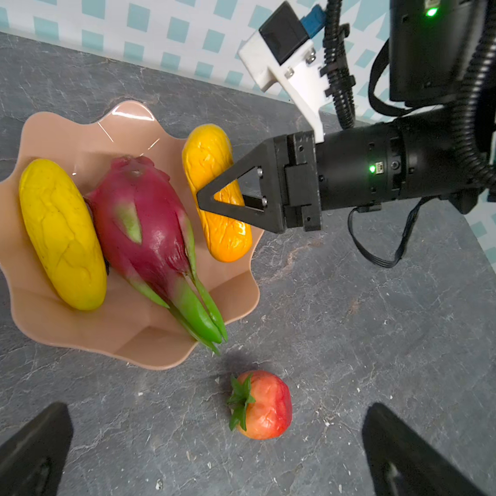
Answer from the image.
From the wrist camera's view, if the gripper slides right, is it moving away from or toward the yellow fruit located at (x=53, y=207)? away from
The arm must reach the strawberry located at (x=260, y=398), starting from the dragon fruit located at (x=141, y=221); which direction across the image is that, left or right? right
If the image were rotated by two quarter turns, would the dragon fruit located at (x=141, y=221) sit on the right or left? right
